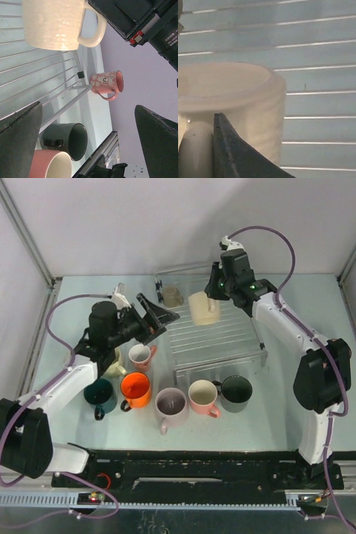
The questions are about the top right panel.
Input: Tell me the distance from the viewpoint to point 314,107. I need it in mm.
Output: About 347 millimeters from the camera.
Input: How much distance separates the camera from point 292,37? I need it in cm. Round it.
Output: Depth: 36 centimeters.
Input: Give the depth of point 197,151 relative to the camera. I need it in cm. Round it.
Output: Approximately 12 centimeters.
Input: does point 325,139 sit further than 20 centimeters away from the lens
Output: Yep
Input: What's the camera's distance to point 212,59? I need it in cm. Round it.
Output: Looks like 36 centimeters.
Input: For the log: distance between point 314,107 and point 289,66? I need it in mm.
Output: Best guess: 52 millimeters.
